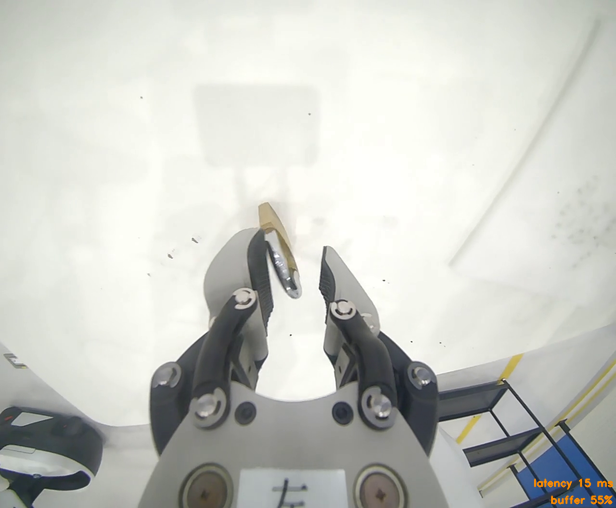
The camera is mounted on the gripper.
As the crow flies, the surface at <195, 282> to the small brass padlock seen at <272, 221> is 3.6 inches.
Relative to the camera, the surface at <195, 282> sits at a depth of 7.3 inches.
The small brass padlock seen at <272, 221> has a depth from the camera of 5.6 inches.
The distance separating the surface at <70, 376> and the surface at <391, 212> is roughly 14.6 inches.
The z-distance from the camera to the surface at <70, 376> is 9.3 inches.
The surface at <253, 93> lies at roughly 4.8 inches from the camera.
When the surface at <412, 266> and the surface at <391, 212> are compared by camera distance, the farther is the surface at <412, 266>.
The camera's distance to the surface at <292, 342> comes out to 9.5 inches.
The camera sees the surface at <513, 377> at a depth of 70.2 inches.
